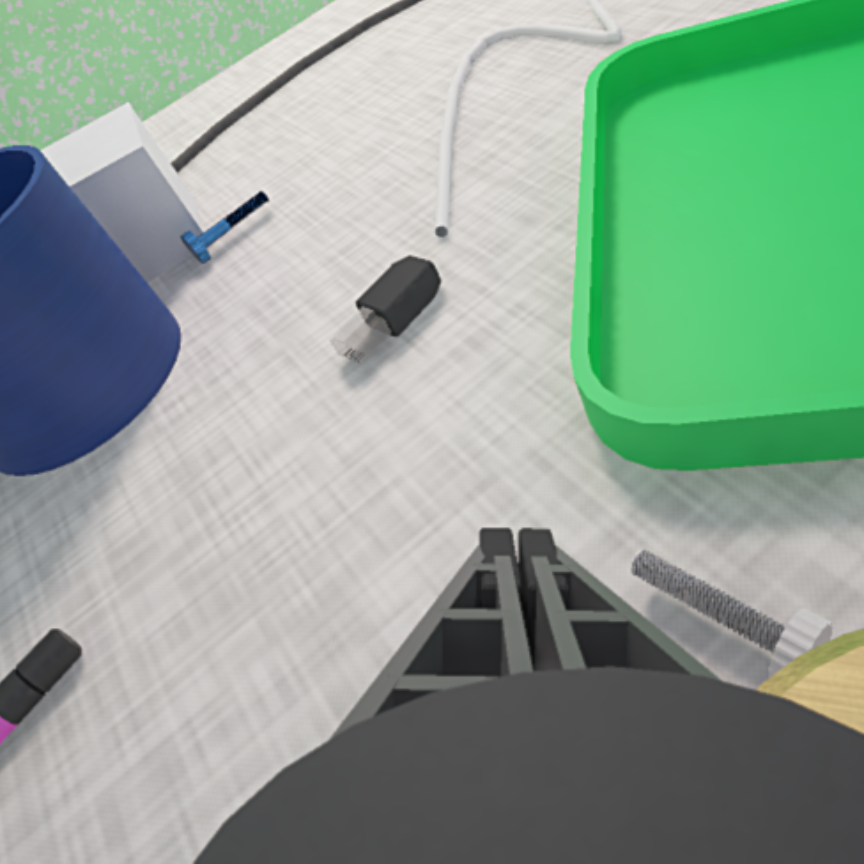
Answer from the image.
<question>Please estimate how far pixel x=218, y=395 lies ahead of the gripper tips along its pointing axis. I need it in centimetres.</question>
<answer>12.0 cm.</answer>
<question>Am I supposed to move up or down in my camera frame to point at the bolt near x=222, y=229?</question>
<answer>Up.</answer>
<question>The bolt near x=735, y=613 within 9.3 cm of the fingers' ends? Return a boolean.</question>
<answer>True</answer>
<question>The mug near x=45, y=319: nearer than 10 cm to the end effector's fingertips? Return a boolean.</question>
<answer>False</answer>
